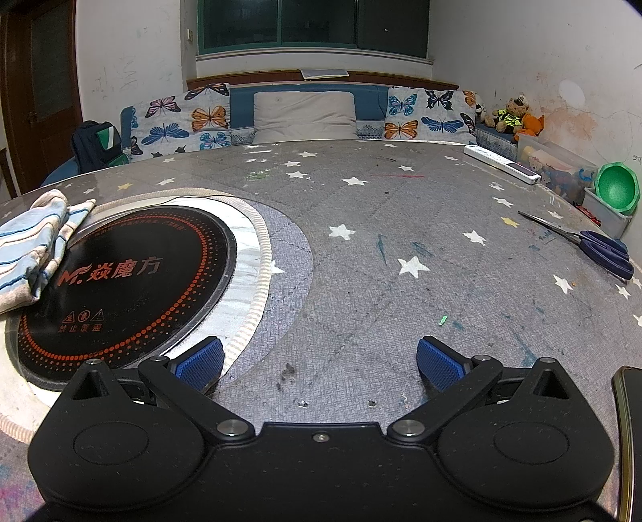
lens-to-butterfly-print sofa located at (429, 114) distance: 1.581 metres
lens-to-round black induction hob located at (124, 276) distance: 0.203 metres
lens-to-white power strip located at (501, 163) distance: 0.435 metres
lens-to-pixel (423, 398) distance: 0.129 metres
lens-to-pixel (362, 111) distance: 1.647 metres
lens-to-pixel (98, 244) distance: 0.241 metres
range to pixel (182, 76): 1.480 metres
